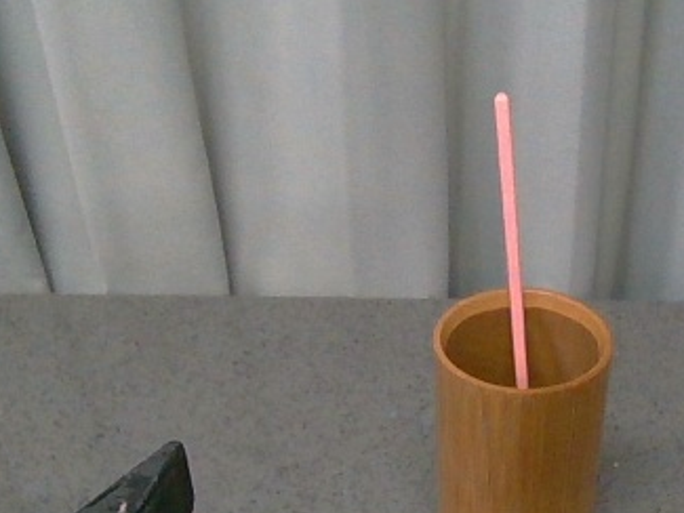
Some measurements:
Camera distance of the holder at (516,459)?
Depth: 0.358 m.
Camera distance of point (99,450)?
Depth: 0.528 m.
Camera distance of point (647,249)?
Depth: 0.654 m.
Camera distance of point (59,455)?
Depth: 0.528 m.
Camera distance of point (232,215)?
Depth: 0.661 m.
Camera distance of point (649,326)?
Depth: 0.595 m.
